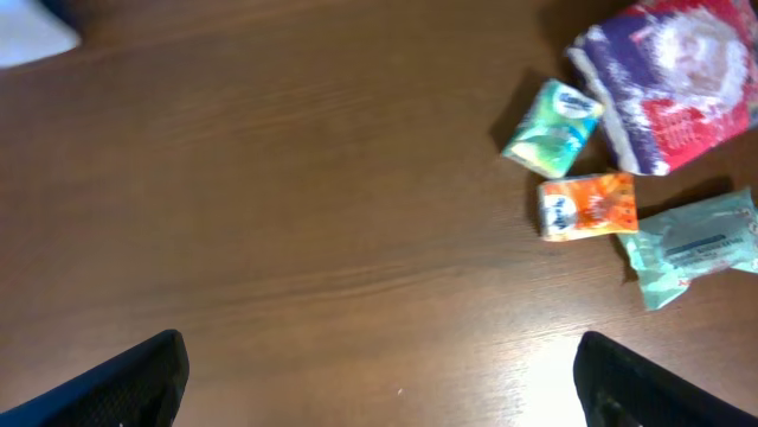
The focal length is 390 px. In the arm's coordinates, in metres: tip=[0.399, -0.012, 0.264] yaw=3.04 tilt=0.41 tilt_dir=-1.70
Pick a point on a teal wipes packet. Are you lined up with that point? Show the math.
Teal wipes packet: pixel (557, 126)
Going straight down, the gripper lands at: (374, 242)
Gap right in the picture: about 0.157 m
Gap up in the picture: about 0.103 m
Picture right, in the arm's axes = (cos(yaw), sin(yaw)) = (cos(3.04), sin(3.04)) = (-0.995, 0.101)
Picture up, in the arm's axes = (-sin(yaw), cos(yaw)) = (-0.101, -0.995)
Move = gap right * picture right + gap up * picture up = 0.157 * (-0.995, 0.101) + 0.103 * (-0.101, -0.995) = (-0.167, -0.087) m
New position = tip + move = (0.399, -0.012) + (-0.167, -0.087) = (0.232, -0.099) m
Length of the move = sqrt((-0.167)^2 + (-0.087)^2) = 0.188 m
Lined up (within 0.02 m)? 0.188 >= 0.02, so no
